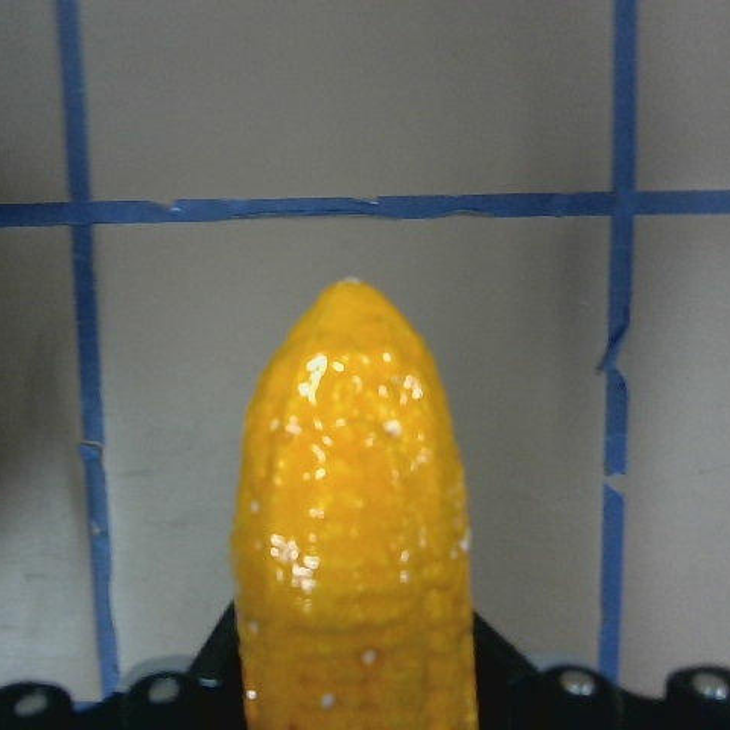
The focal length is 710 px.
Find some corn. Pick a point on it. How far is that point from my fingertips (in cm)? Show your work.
Where the fingertips would meet: pixel (342, 619), depth ≈ 16.0 cm
Corn: pixel (350, 540), depth ≈ 11.2 cm
Forward = object depth - fingertip depth = 11.2 - 16.0 = -4.8 cm
Right of the fingertips ≈ -0.2 cm
Down from the fingertips ≈ -3.0 cm
Straight-line distance = √(forward² + right² + down²) = √((-4.8)² + (-0.2)² + (-3.0)²) = 5.7 cm
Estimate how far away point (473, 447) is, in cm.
31.9
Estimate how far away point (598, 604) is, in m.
0.33
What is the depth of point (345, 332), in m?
0.13
